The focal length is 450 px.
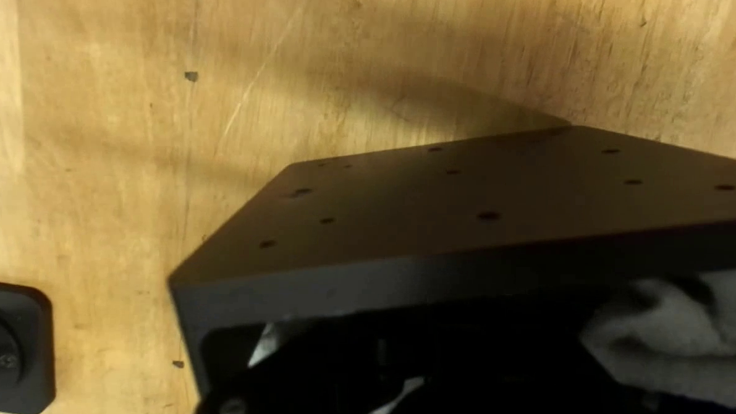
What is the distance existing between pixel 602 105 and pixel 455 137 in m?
0.07

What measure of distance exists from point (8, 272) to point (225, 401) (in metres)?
0.22

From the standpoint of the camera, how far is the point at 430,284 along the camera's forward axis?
81 millimetres

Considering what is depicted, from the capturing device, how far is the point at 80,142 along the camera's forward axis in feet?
0.71

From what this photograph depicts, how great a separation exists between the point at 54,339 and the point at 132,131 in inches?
5.00

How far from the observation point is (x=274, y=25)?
7.90 inches

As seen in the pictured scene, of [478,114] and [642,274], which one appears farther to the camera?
[478,114]

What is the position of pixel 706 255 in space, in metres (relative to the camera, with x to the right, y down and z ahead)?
(0.058, 0.008, 0.077)

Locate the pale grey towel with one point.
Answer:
[670, 327]

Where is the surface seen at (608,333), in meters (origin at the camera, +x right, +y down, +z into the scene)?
(0.059, 0.031, 0.110)

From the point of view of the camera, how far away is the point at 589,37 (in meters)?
0.20

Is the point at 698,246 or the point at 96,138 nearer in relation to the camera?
the point at 698,246

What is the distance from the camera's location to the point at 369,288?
0.08 metres

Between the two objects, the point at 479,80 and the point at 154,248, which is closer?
the point at 479,80

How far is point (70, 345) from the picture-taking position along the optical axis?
0.811ft

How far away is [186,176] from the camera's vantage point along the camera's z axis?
0.22 metres

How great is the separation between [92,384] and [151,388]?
3.3cm

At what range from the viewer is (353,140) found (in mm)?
213
